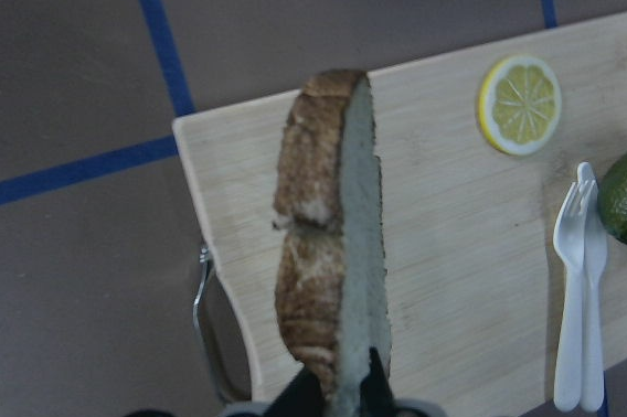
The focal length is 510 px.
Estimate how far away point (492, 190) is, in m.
0.307
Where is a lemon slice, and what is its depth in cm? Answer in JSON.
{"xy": [519, 97], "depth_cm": 30.2}
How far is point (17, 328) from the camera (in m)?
0.234
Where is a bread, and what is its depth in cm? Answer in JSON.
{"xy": [330, 292], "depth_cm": 12.1}
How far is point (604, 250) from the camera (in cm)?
33.3
